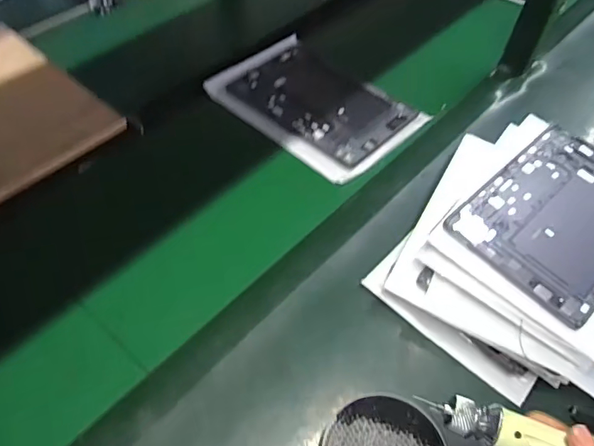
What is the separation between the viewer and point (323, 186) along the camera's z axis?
2.052 feet

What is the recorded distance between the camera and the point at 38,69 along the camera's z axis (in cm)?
65.1

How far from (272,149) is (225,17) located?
599mm

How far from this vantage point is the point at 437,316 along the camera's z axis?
48.6cm

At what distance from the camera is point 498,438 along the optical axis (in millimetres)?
324

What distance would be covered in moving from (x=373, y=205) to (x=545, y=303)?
224mm

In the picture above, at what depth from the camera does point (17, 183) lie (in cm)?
57.8

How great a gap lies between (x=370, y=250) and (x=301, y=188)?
0.449 feet

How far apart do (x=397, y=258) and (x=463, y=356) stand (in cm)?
12.6

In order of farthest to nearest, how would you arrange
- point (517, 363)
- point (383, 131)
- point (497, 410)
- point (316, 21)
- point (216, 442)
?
point (316, 21)
point (383, 131)
point (517, 363)
point (216, 442)
point (497, 410)

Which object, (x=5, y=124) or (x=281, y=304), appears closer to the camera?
(x=281, y=304)

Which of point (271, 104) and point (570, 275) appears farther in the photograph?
point (271, 104)

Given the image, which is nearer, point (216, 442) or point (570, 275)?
point (216, 442)

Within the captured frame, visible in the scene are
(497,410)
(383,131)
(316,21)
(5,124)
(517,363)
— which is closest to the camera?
(497,410)

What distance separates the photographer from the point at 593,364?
44.7cm

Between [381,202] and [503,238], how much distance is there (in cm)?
15.1

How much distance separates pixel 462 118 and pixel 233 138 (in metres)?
0.34

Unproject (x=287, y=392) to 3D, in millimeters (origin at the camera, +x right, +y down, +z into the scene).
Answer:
(-10, 170, 457)

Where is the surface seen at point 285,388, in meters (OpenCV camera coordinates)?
(-0.012, 0.166, 0.458)

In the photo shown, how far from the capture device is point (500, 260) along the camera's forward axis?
1.612 ft

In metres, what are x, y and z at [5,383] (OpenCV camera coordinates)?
(-0.280, 0.154, 0.436)

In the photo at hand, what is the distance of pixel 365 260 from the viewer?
0.54 meters

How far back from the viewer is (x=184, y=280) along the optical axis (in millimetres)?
547
